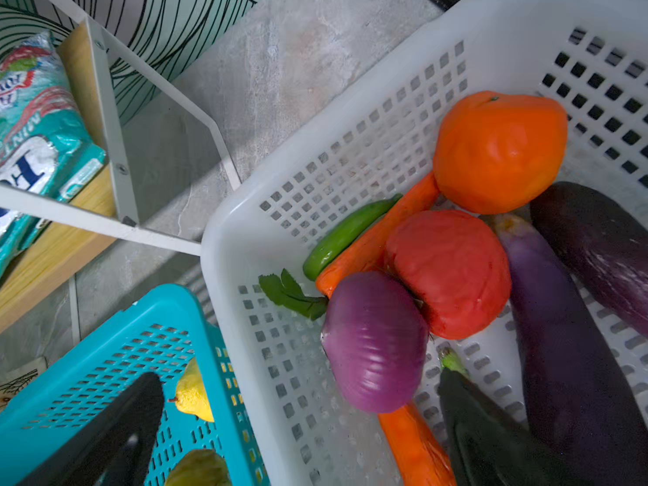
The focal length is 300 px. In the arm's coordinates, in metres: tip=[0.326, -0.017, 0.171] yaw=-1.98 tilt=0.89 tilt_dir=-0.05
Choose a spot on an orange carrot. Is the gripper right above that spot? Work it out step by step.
Orange carrot: at (375, 237)
Going straight down, the gripper lands at: (347, 366)
Gap right in the picture: about 0.013 m
Gap up in the picture: about 0.079 m
Picture right, in the arm's axes = (cos(yaw), sin(yaw)) = (cos(-1.98), sin(-1.98)) = (-0.398, -0.917)
Picture up, in the arm's axes = (-sin(yaw), cos(yaw)) = (0.917, -0.398)
Move = gap right * picture right + gap up * picture up = 0.013 * (-0.398, -0.917) + 0.079 * (0.917, -0.398) = (0.067, -0.043) m
New position = tip + move = (0.326, -0.017) + (0.067, -0.043) = (0.393, -0.060) m
Distance to move = sqrt(0.067^2 + (-0.043)^2) = 0.080 m
Lined up (within 0.02 m)? 0.080 >= 0.02, so no
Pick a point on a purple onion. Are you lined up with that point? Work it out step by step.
Purple onion: at (375, 343)
Going straight down, the gripper lands at: (347, 366)
Gap right in the picture: about 0.016 m
Gap up in the picture: about 0.011 m
Picture right, in the arm's axes = (cos(yaw), sin(yaw)) = (cos(-1.98), sin(-1.98)) = (-0.398, -0.917)
Picture up, in the arm's axes = (-sin(yaw), cos(yaw)) = (0.917, -0.398)
Move = gap right * picture right + gap up * picture up = 0.016 * (-0.398, -0.917) + 0.011 * (0.917, -0.398) = (0.004, -0.019) m
New position = tip + move = (0.326, -0.017) + (0.004, -0.019) = (0.330, -0.036) m
Distance to move = sqrt(0.004^2 + (-0.019)^2) = 0.019 m
Lined up (within 0.02 m)? 0.019 < 0.02, so yes
